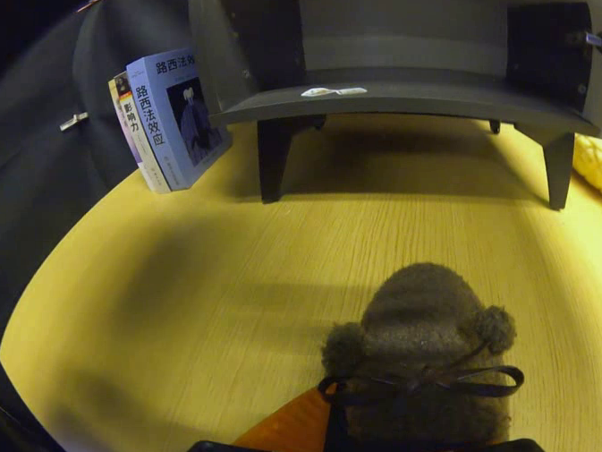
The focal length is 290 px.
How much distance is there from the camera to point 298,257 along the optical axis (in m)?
0.26

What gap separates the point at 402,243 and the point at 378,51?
0.38 meters

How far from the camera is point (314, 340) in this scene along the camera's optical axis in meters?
0.19

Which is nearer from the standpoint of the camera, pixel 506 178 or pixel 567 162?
pixel 567 162

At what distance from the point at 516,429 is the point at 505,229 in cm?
21.3

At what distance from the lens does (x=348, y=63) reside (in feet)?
1.37

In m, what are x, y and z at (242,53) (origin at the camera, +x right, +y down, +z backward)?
(-0.073, -0.204, -0.250)

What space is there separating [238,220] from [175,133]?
0.633 feet

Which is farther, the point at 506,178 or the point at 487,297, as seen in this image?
the point at 506,178

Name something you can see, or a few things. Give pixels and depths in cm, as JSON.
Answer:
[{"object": "fuzzy shoe", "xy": [422, 346], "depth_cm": 10.1}, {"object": "open shoe cabinet", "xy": [400, 42], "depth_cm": 36.9}, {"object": "worktop", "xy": [149, 302], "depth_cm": 25.0}]

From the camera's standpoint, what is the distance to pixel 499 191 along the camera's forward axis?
28.7 centimetres

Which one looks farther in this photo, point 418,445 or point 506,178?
point 506,178

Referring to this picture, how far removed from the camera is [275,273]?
0.817 ft

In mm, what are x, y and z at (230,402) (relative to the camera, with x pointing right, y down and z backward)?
(-57, 132, -163)

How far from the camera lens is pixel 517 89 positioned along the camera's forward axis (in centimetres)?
24.1

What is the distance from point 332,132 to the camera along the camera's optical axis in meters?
0.47

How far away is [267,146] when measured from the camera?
303mm

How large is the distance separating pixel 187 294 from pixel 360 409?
205 millimetres
